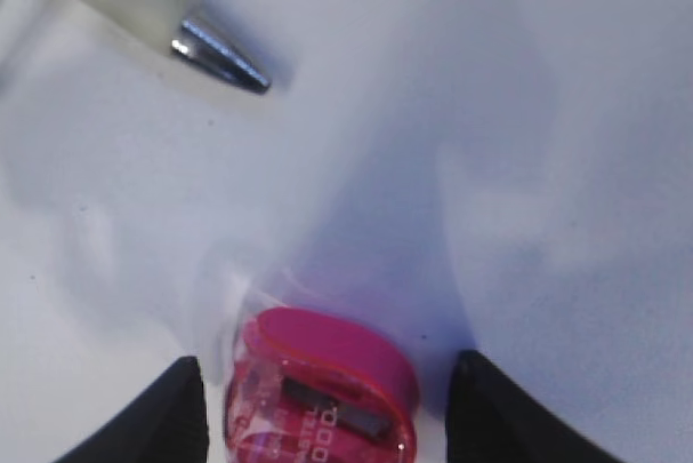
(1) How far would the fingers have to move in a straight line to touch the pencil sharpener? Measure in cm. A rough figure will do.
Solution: 1cm.
